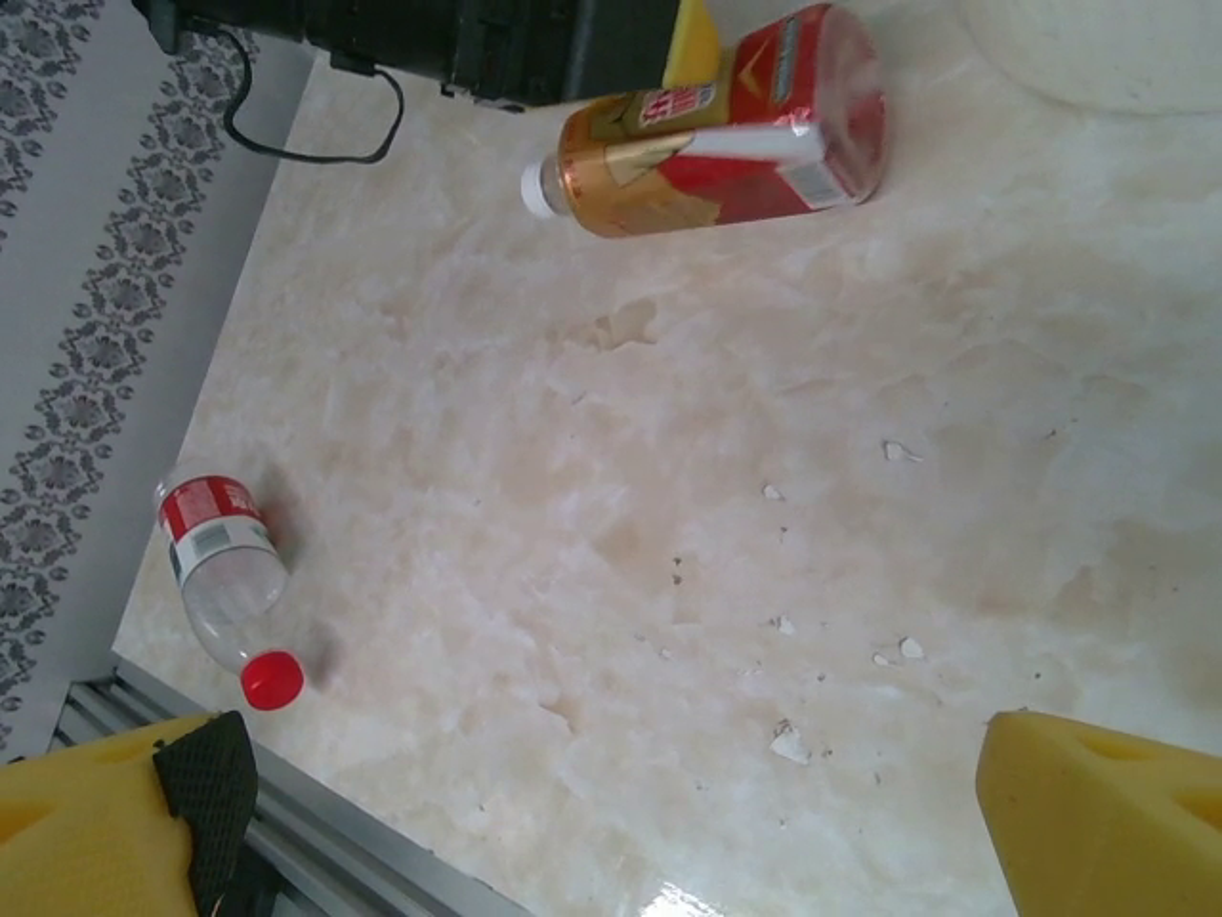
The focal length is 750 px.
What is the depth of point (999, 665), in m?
0.240
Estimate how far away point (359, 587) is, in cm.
46.4
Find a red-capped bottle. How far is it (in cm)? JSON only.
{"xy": [220, 562], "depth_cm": 47.5}
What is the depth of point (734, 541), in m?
0.313
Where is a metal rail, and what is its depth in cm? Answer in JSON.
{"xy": [365, 841], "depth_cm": 39.9}
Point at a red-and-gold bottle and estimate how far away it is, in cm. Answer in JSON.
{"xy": [707, 125], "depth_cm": 30.0}
